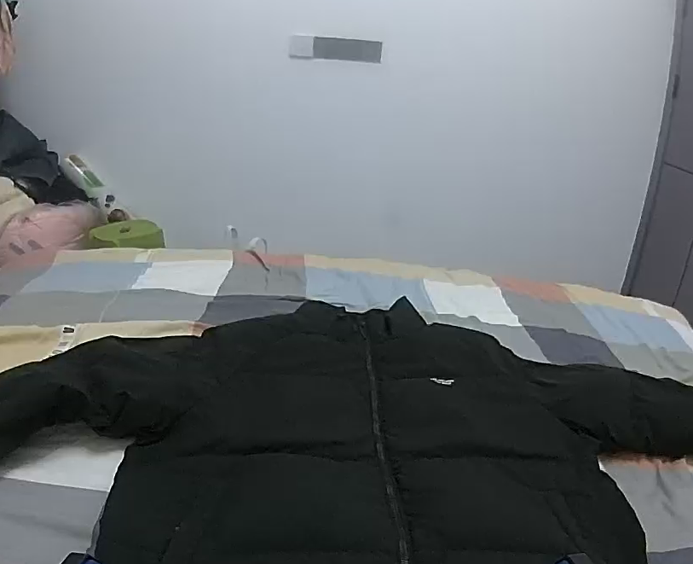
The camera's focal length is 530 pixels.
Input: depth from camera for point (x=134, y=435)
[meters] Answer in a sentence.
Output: Point (x=134, y=435) sits 0.571 meters from the camera.
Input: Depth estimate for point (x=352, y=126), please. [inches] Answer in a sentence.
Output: Along the camera's viewing axis, point (x=352, y=126) is 78.6 inches out.
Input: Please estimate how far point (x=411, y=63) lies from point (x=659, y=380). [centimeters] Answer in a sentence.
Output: Point (x=411, y=63) and point (x=659, y=380) are 155.8 centimeters apart.
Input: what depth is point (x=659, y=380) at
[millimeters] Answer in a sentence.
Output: Point (x=659, y=380) is at a depth of 728 millimeters.
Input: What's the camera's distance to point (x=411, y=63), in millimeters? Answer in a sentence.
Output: The range from the camera to point (x=411, y=63) is 1907 millimeters.
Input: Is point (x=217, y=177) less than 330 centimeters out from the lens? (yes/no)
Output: yes
